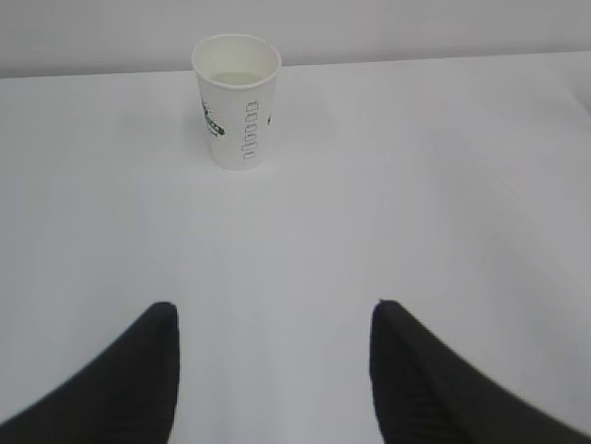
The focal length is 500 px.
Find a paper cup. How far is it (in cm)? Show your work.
Position in the image: (237, 66)
Endpoints: (237, 35), (237, 169)
Span in pixels = 169 - 35 = 134 px
True span: about 13.3 cm
Depth = focal length * true span / span in pixels = 500 * 13.3 / 134 = 49.6 cm
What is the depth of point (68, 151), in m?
0.545
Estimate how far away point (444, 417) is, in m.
0.077
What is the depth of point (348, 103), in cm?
61.6
